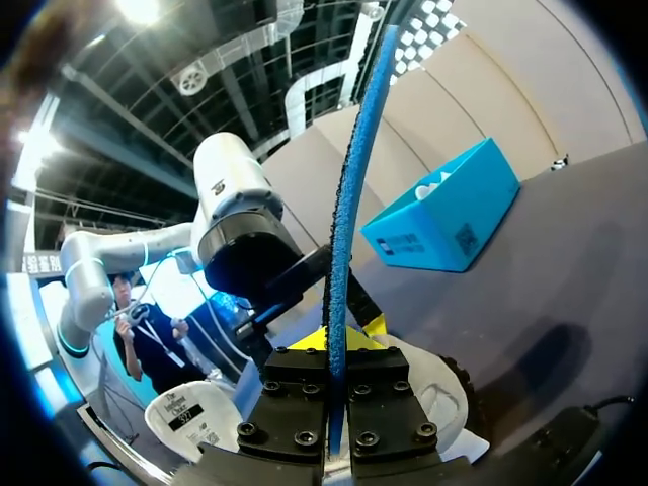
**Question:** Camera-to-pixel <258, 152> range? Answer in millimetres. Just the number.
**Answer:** 4985

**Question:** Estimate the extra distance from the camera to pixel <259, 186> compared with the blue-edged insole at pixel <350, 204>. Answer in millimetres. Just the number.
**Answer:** 144

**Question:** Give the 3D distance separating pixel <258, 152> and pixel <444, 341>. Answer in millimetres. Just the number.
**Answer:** 5920

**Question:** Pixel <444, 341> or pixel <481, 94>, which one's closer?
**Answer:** pixel <444, 341>

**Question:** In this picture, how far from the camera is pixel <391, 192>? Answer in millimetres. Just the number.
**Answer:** 1815

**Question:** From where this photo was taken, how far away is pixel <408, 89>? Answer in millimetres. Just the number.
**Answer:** 1739

